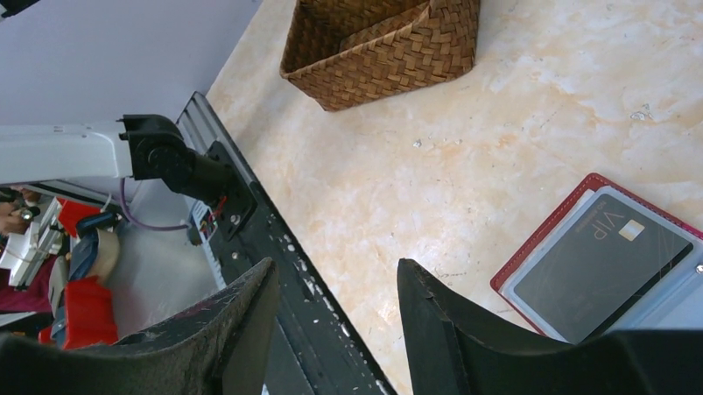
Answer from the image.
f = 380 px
The black credit card right or left of gripper? right
Give the sideways direction in the photo in which the card holder at pixel (659, 308) must be moved to align with the gripper. left
